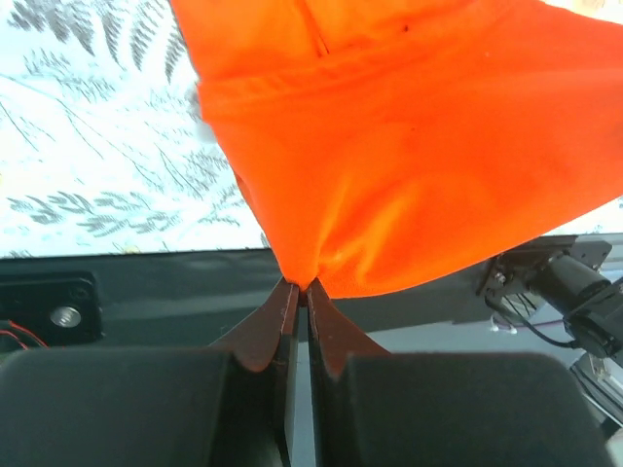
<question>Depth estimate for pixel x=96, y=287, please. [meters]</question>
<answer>around 0.299 meters</answer>
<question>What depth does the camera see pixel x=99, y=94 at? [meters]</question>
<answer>around 0.231 meters</answer>
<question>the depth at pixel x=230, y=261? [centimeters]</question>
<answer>around 32.7 centimeters</answer>
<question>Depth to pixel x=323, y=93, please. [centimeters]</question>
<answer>around 24.4 centimeters</answer>
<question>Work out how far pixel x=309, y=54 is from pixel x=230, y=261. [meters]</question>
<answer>around 0.174 meters</answer>
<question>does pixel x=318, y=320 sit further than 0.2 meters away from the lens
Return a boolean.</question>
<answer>false</answer>
